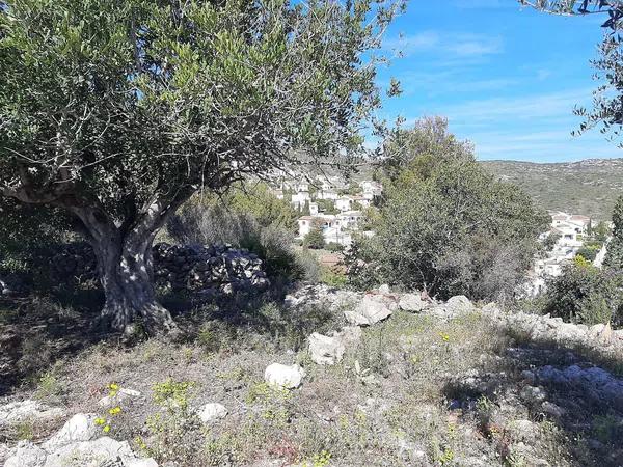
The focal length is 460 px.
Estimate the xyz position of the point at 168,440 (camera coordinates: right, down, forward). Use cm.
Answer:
(-127, 184, 407)

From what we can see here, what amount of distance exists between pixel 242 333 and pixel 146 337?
1.59m

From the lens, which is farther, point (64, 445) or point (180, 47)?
point (180, 47)

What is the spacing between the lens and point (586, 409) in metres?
5.22

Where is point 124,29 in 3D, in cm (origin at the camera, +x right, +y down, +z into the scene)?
(-210, -229, 513)

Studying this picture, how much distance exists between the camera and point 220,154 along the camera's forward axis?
239 inches

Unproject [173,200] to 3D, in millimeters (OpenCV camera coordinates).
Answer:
(-2452, -583, 8148)

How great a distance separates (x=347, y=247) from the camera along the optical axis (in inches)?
749

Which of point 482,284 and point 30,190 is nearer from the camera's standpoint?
point 30,190

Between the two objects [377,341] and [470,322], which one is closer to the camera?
[377,341]

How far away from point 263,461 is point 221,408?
101 cm

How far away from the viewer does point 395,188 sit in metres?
22.7

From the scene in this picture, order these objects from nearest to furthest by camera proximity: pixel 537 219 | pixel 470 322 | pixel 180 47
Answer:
pixel 180 47
pixel 470 322
pixel 537 219

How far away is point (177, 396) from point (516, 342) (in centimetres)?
588

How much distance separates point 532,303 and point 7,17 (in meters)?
13.9

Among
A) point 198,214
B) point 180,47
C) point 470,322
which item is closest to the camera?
point 180,47

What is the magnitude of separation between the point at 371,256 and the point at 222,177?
29.9 feet

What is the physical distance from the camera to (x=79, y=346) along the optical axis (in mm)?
7348

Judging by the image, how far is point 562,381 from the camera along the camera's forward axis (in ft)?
19.2

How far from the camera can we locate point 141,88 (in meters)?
5.38

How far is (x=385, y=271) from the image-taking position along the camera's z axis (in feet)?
52.6

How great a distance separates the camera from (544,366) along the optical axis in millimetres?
6484

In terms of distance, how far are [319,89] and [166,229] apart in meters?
13.1
